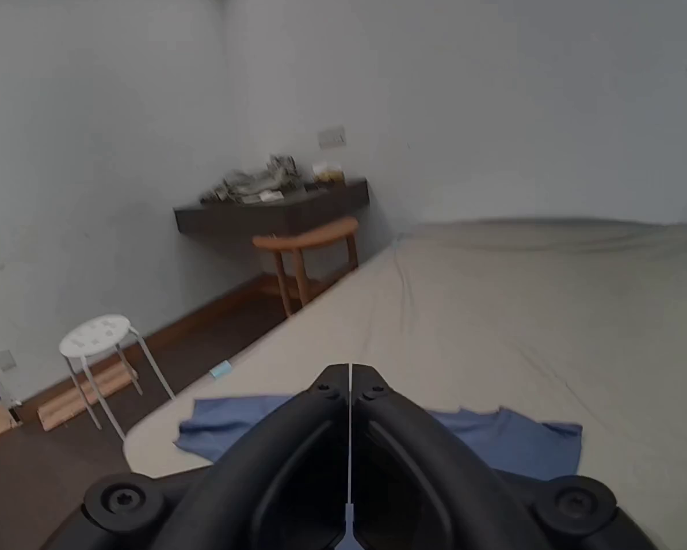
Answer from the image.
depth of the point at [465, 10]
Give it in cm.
104.2
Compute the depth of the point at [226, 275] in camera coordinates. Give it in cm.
209.5
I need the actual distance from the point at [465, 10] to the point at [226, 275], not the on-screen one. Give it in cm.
204.5
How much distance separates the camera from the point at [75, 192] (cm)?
122.7
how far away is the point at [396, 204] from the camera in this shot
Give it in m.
1.628
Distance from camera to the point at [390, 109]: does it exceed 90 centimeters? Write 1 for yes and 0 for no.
1
